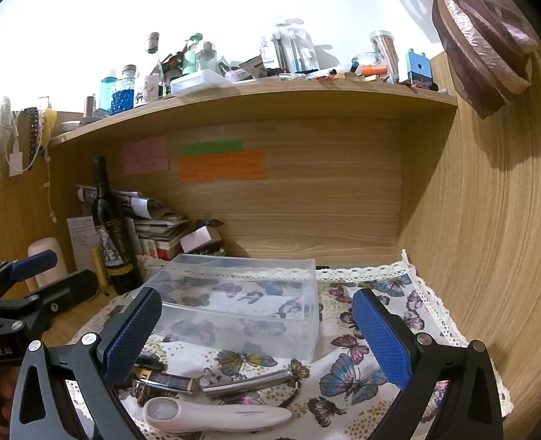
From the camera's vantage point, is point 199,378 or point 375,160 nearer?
point 199,378

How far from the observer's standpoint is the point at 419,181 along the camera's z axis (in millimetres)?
372

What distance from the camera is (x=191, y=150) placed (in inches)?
19.37

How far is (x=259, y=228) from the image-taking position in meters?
0.527

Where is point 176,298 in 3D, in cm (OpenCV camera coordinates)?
(-17.7, 14.8, 38.5)

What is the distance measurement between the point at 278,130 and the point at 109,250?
43.1 centimetres

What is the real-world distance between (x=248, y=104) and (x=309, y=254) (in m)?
0.358

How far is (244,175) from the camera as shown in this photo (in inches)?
19.58

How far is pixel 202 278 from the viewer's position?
1.484 feet

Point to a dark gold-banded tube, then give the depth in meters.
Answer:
(167, 383), 0.195 meters

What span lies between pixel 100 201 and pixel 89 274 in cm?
33.9

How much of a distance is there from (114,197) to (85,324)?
10.15 inches

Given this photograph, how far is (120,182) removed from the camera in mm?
530

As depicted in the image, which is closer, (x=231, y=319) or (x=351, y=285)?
(x=231, y=319)

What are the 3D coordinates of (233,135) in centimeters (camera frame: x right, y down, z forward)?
(-8.1, -18.7, 47.4)

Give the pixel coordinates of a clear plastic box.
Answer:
(241,296)

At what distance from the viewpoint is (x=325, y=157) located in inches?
18.37

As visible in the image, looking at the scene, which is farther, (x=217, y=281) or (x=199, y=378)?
(x=217, y=281)

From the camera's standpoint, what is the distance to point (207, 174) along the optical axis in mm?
505
